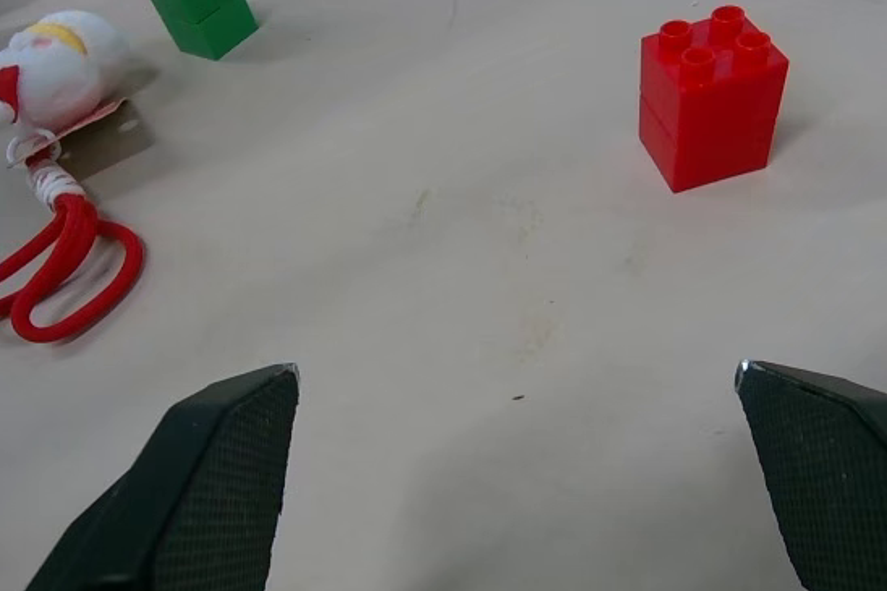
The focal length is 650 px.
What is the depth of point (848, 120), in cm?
18.9
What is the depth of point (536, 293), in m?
0.17
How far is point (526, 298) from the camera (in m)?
0.17
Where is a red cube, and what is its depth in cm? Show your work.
Location: (712, 96)
Opposite edges: (691, 21), (735, 175)
Size in the image = √((735 - 691)² + (175 - 21)²) = 160 px
Actual size ≈ 4.5 cm
Distance from the camera = focal length × actual size / size in the image = 650 × 4.5 / 160 = 18.3 cm
